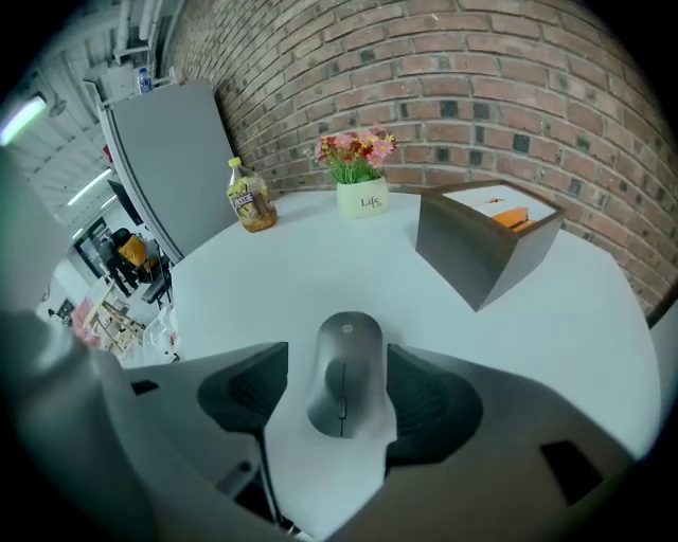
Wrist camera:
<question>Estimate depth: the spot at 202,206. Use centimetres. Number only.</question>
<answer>63.8</answer>
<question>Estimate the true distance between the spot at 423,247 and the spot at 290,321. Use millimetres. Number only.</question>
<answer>208</answer>
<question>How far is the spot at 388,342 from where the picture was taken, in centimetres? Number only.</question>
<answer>14.7</answer>
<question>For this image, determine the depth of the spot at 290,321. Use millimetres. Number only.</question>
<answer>188</answer>
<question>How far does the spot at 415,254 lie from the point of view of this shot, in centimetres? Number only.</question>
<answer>23.1</answer>
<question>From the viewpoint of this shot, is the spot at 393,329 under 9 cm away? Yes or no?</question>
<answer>No</answer>
